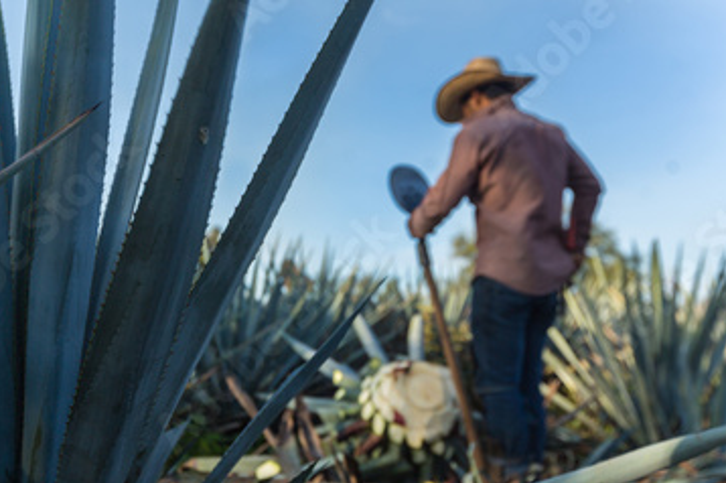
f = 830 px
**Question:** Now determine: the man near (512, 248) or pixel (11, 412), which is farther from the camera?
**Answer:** The man near (512, 248).

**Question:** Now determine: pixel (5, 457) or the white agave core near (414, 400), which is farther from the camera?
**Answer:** The white agave core near (414, 400).

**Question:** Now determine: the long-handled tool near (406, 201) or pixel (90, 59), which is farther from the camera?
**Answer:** The long-handled tool near (406, 201).

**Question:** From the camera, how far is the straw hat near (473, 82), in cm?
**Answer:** 340 centimeters.

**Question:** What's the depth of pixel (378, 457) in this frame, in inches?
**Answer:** 124 inches.

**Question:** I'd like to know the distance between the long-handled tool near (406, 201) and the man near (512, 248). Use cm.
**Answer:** 49 centimeters.

